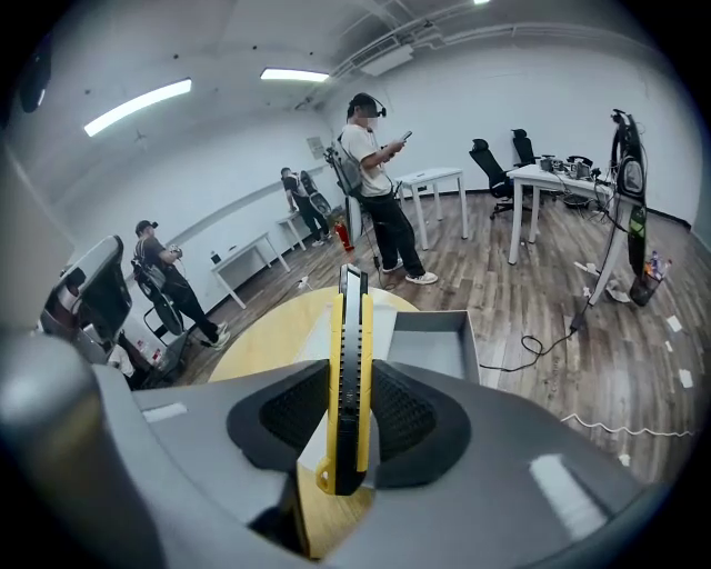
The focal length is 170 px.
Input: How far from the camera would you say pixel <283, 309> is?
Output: The distance between the lens and pixel <283, 309> is 0.48 meters.
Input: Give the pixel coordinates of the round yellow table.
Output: <273, 333>
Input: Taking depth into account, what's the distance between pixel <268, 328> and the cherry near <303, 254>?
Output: This image doesn't seem to have a cherry in it.
